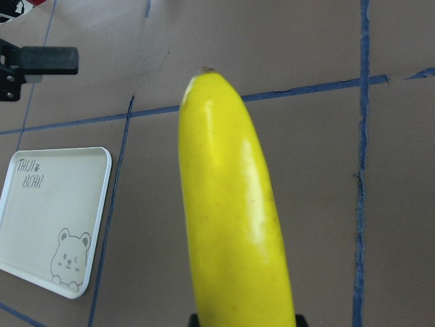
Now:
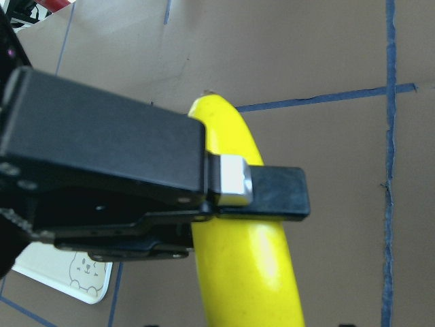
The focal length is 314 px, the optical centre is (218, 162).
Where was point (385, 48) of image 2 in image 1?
[359, 40]
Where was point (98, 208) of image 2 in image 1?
moved
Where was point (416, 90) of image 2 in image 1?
[388, 81]
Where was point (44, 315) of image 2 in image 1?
[25, 312]
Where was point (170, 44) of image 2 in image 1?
[152, 37]
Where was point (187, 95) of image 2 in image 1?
[167, 88]
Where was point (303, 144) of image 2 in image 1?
[280, 136]
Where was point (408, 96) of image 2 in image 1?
[381, 87]
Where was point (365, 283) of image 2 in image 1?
[337, 272]
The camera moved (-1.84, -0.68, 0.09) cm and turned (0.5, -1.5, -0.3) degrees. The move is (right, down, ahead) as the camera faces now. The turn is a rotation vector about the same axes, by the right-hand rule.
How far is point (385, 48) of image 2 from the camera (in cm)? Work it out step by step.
Same point in image 1: (359, 40)
Lens distortion: small
With the camera's turn undone = (359, 40) rotated by (-0.5, 1.5, 0.3) degrees = (369, 42)
Shift in x = 369 - 385 = -16 px
Pixels from centre = 369 - 218 = 151 px
Depth = (focal length * move right - pixels from centre * move ahead) / shift = (314 * (-1.84) - 151 * 0.09) / (-16) = (-577.76 - 13.59) / (-16) = -591.35 / (-16) = 37.0 cm
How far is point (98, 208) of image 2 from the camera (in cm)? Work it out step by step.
Same point in image 1: it moved, so can't triangulate
Estimated depth: about 11.3 cm
